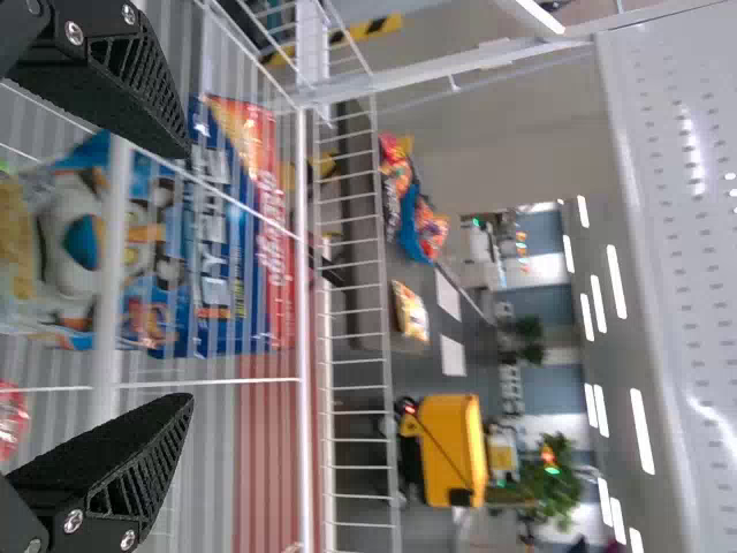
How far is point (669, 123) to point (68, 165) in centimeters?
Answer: 59.3 cm
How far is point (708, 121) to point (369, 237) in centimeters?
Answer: 96.9 cm
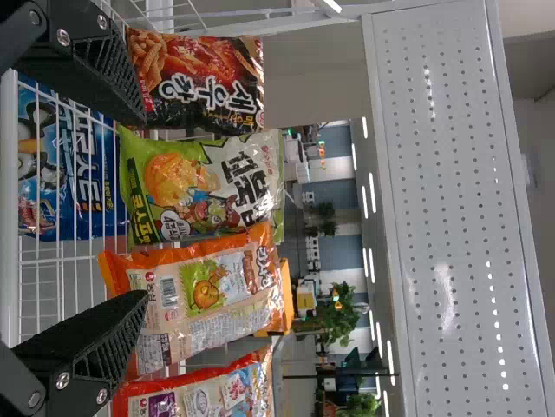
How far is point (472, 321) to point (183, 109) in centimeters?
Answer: 48.3 cm
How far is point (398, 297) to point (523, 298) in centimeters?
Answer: 16.0 cm
